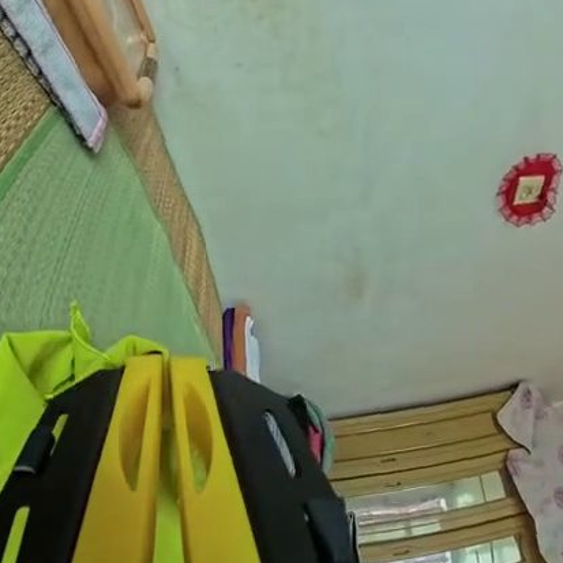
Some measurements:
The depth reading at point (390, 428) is 2.81 metres.
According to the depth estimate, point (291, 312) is 1.94 metres from the camera.
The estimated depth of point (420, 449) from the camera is 2.67 metres.
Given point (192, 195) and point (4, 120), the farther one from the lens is point (192, 195).
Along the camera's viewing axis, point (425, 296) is 1.96 metres out.
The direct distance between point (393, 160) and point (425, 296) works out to 0.83 metres.
